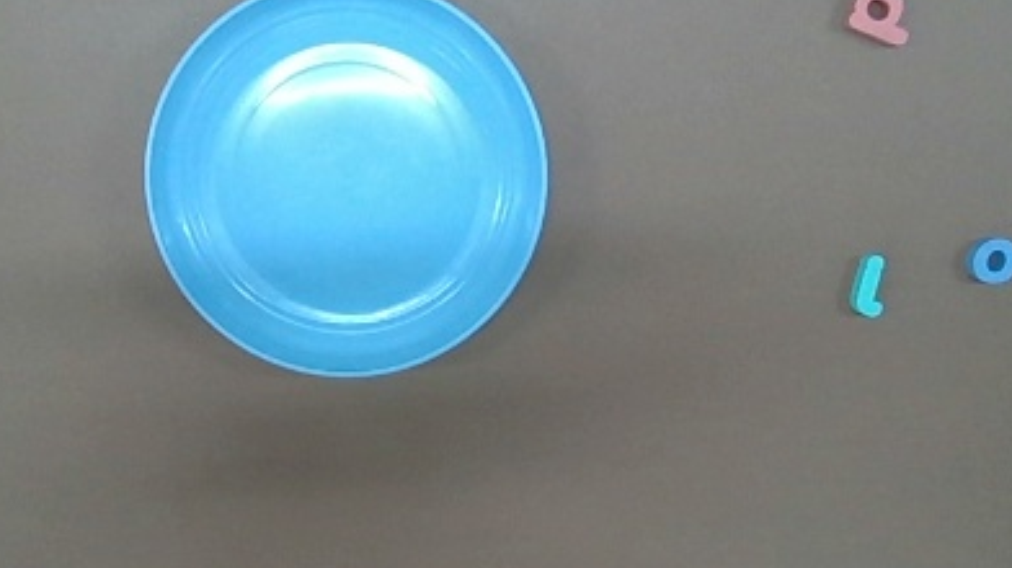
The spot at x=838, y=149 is 0 mm above the table.
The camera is 517 mm above the table.
